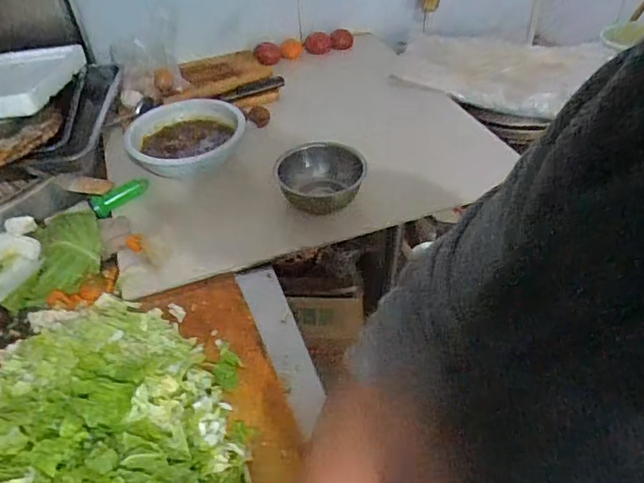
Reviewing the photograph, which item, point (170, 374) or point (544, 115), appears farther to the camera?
point (544, 115)

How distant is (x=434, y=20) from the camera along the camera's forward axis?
1.790 m

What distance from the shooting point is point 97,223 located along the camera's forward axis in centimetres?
94.6

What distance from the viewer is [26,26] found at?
142.3 centimetres

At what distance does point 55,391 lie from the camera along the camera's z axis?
593 millimetres

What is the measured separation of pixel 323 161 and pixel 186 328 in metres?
0.441

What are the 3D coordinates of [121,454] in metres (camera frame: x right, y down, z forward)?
(-0.209, 0.222, 0.531)

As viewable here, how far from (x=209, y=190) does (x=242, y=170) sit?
0.085 metres

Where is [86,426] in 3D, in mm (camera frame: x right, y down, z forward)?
(-257, 201, 556)

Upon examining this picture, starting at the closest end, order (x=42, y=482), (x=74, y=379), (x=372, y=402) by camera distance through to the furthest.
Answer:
(x=372, y=402), (x=42, y=482), (x=74, y=379)

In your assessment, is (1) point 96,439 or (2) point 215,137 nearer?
(1) point 96,439

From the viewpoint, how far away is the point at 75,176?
103.3cm

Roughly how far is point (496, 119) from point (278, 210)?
2.016 ft

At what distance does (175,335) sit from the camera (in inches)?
29.48

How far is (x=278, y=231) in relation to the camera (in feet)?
3.851

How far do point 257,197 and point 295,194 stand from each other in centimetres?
17.9

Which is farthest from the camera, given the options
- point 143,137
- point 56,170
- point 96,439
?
point 143,137

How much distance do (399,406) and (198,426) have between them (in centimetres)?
31.7

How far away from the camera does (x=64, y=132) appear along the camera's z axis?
3.453 feet

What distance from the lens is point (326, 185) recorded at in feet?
3.455

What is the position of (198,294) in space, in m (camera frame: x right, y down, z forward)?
(-0.199, 0.085, 0.824)

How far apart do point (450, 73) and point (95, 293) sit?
986 millimetres

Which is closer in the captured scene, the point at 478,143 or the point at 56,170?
the point at 56,170
